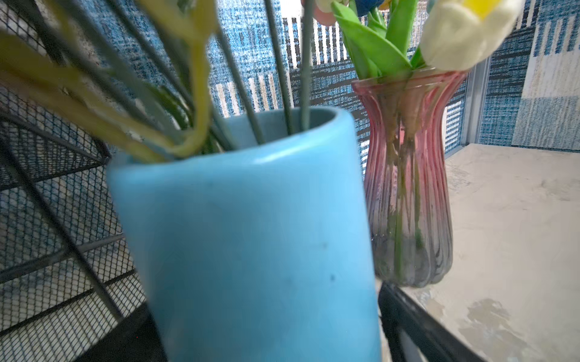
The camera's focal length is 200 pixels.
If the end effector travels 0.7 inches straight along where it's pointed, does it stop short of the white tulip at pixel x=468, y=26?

Yes

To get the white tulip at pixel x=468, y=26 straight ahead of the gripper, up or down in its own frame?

up

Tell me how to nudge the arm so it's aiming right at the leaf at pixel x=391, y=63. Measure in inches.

3.5 right, then 3.5 up

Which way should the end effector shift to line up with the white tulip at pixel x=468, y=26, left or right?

right

